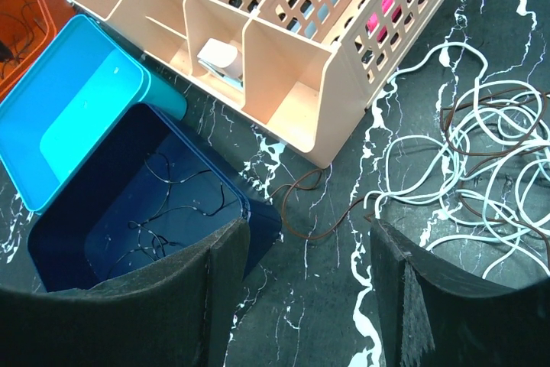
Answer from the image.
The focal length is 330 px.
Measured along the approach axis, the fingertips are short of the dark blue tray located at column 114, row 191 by 15 centimetres.
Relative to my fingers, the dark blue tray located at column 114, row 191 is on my left.
